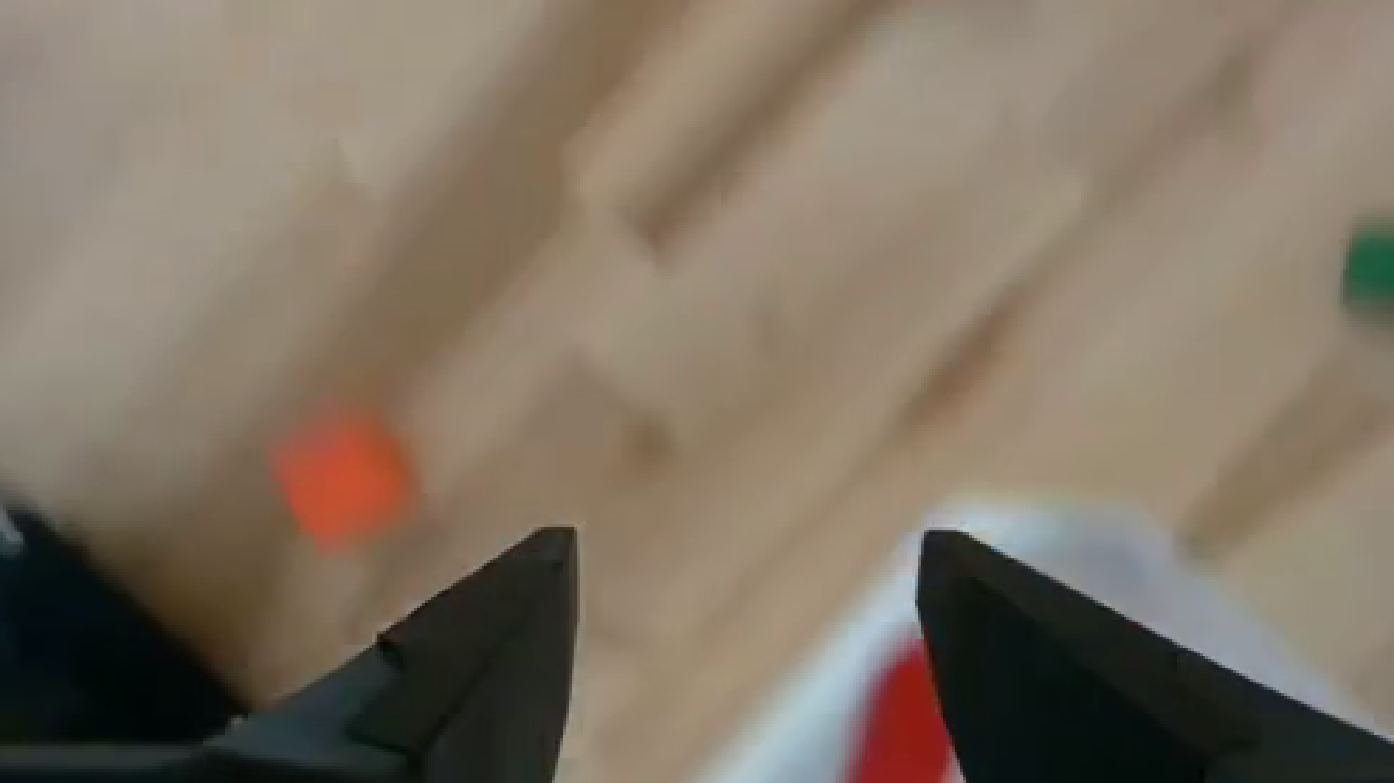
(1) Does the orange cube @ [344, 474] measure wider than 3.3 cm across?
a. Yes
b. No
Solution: a
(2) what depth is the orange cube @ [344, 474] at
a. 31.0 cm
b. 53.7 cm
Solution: a
